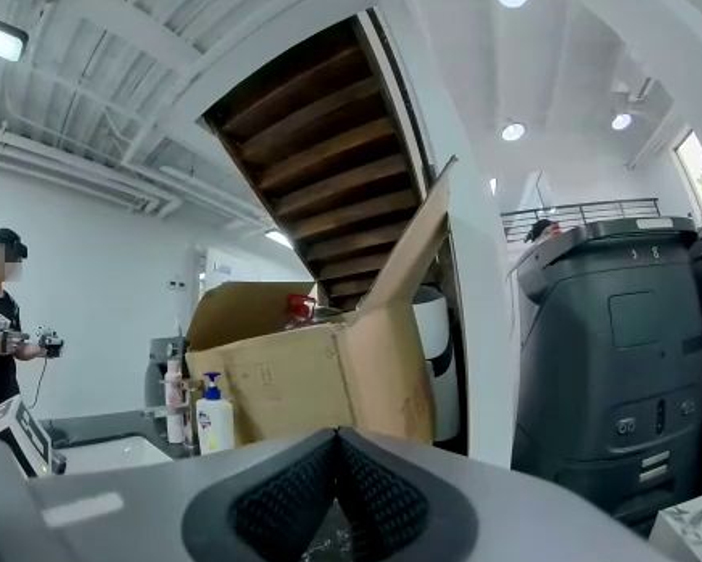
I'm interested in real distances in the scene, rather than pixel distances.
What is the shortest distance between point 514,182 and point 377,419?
5.757 m

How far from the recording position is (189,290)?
2509 millimetres

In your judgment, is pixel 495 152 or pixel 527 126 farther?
pixel 495 152

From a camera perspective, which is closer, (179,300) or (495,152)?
(179,300)

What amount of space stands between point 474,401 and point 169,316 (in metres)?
2.878

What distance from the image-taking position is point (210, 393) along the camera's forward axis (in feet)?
1.331

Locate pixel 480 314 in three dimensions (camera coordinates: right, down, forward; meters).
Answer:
(0.282, 0.068, 0.494)

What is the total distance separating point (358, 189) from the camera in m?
1.844

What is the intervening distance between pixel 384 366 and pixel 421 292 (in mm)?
919

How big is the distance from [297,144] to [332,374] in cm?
183.3

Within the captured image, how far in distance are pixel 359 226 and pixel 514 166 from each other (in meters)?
4.091

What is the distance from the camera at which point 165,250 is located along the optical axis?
7.644ft

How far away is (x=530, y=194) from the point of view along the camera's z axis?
4471 mm

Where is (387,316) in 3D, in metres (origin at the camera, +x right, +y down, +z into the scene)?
(0.076, 0.073, 0.505)

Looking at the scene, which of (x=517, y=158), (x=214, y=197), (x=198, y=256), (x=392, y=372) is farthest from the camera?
(x=517, y=158)

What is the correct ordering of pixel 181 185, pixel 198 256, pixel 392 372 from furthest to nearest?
pixel 198 256 → pixel 181 185 → pixel 392 372

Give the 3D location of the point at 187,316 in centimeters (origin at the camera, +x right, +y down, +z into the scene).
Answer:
(-185.9, 36.2, 242.9)

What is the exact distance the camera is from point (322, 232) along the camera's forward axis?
2.195m

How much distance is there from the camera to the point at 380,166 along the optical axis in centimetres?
170.6

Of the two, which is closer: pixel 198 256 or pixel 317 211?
pixel 317 211

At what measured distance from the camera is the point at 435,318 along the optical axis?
1216 mm

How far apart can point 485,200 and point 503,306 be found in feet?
0.822

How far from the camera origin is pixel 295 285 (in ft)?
2.848
